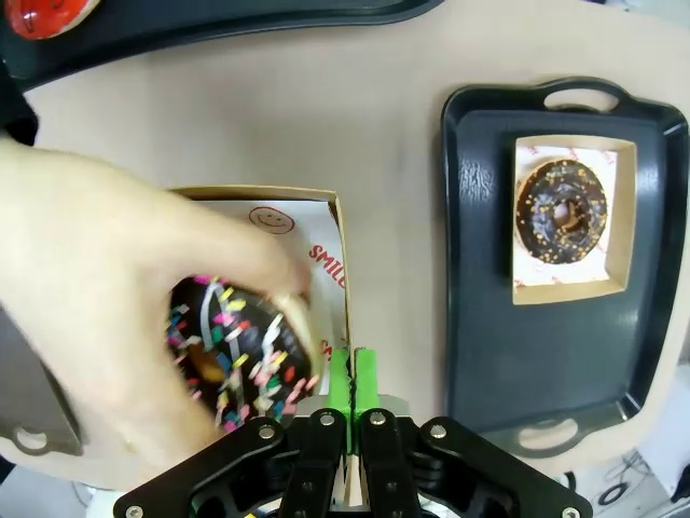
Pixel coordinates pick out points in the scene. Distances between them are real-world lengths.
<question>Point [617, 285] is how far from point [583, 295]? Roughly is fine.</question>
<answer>~45 millimeters</answer>
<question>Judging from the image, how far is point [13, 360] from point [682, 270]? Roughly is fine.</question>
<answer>~896 millimeters</answer>
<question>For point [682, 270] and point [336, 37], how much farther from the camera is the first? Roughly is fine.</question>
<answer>~66 millimeters</answer>
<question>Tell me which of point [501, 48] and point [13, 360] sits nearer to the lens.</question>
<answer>point [501, 48]</answer>
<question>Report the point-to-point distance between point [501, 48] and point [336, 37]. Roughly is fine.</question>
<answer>~144 millimeters</answer>
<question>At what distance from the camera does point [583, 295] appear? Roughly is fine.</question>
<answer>~323 millimeters</answer>
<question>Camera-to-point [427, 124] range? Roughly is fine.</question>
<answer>~312 millimeters</answer>
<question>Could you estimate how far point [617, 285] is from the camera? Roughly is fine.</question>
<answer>~323 millimeters</answer>
